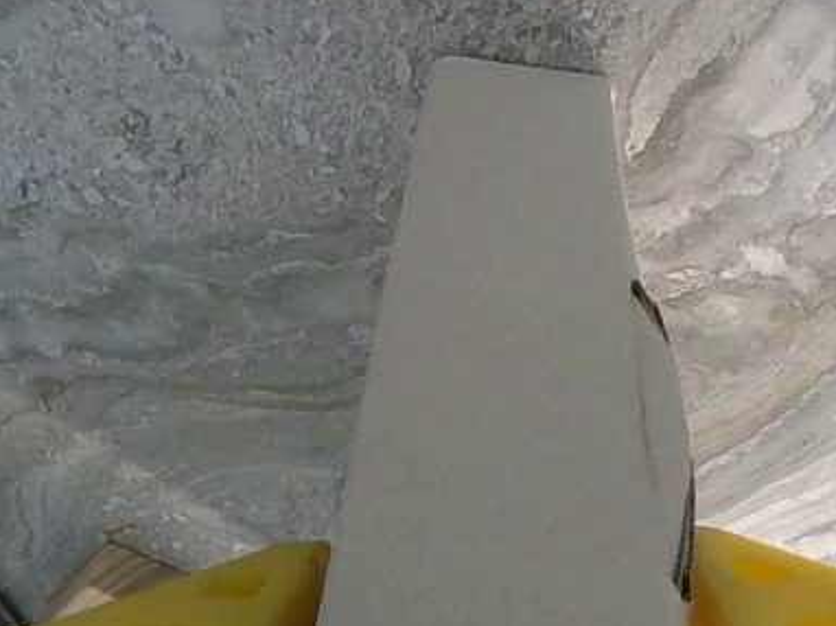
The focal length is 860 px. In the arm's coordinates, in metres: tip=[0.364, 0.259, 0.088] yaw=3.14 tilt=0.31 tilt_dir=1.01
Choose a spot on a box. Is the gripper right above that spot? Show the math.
Box: pixel (511, 454)
Going straight down, the gripper lands at: (563, 191)
Gap right in the image ≈ 0.000 m
Gap up in the image ≈ 0.016 m, ignoring height (the point only appears below the landing spot because of the viewpoint)
Image right, in the arm's axes = (cos(yaw), sin(yaw)) = (cos(3.14), sin(3.14)) = (-1.000, 0.002)
Image up, in the arm's axes = (-sin(yaw), cos(yaw)) = (-0.002, -1.000)
Move = gap right × image right + gap up × image up = 0.000 × (-1.000, 0.002) + 0.016 × (-0.002, -1.000) = (0.000, -0.016) m
New position = tip + move = (0.364, 0.259) + (0.000, -0.016) = (0.364, 0.243) m
Distance to move = √(0.000² + (-0.016)²) = 0.016 m
Lined up (within 0.02 m)? 0.016 < 0.02, so yes
